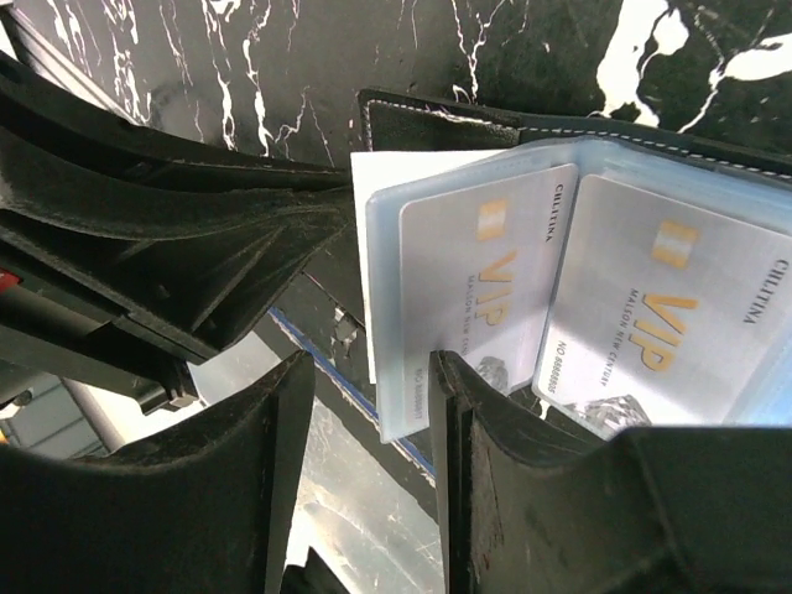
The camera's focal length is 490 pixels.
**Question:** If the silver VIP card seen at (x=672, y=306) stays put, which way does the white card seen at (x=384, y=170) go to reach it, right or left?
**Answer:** right

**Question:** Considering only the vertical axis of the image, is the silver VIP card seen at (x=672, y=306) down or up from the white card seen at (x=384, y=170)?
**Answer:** down

